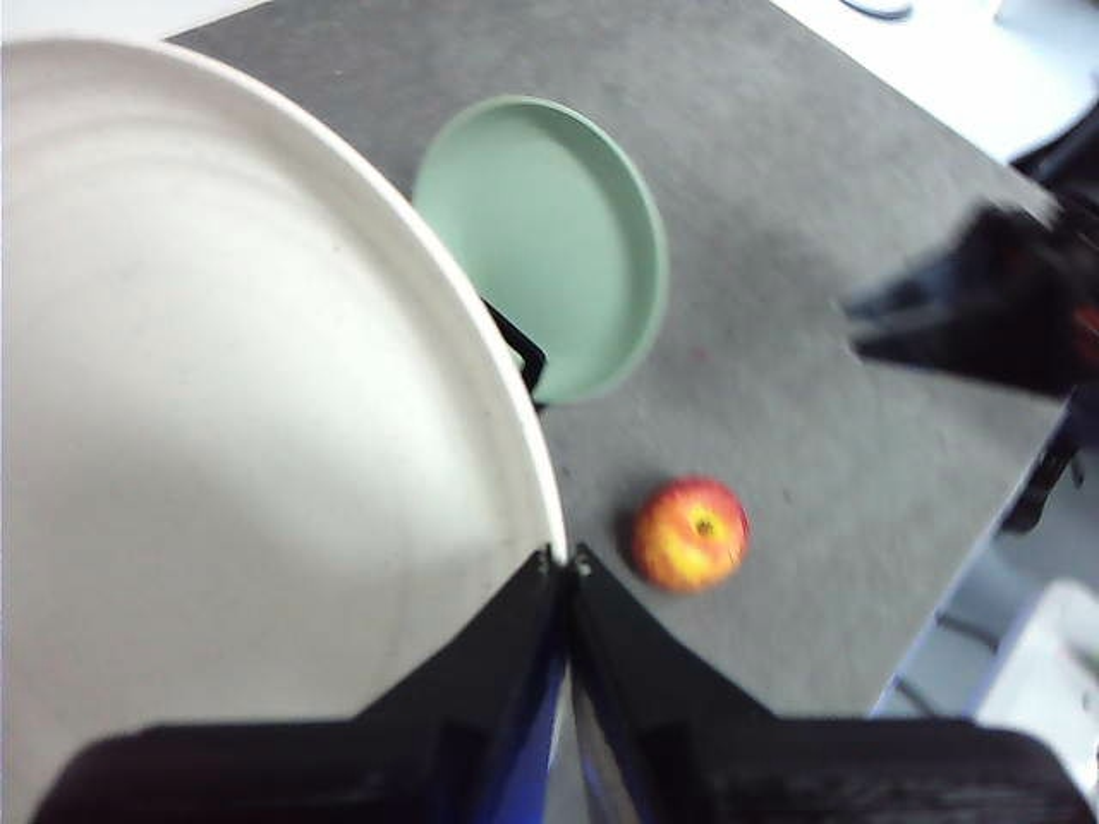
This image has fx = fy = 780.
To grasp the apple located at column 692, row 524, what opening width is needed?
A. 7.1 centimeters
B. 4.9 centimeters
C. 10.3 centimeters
A. 7.1 centimeters

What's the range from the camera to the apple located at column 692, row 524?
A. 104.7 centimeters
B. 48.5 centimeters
B. 48.5 centimeters

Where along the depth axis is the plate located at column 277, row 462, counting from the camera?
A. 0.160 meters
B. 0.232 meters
A. 0.160 meters

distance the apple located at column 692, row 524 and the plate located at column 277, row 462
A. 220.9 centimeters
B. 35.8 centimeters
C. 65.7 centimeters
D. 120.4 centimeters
B. 35.8 centimeters

